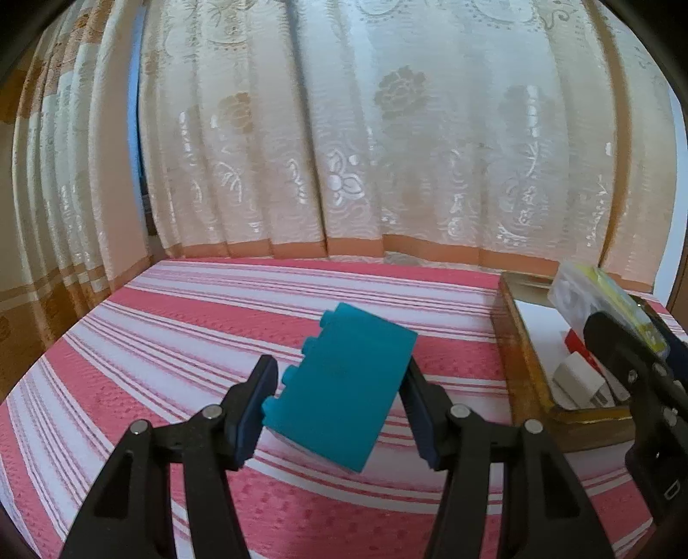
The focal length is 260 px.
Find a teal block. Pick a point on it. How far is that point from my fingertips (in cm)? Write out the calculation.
Where the fingertips would meet: at (335, 362), depth ≈ 13.1 cm
Teal block: at (344, 387), depth ≈ 9.1 cm
Ahead = object depth − fingertip depth = 9.1 − 13.1 = -4.0 cm
Right of the fingertips ≈ 0.3 cm
Down from the fingertips ≈ -0.1 cm
Distance = √(ahead² + right² + down²) = √((-4.0)² + 0.3² + (-0.1)²) = 4.0 cm
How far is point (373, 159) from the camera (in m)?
0.363
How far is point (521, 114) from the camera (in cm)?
23.5
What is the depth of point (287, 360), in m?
0.233
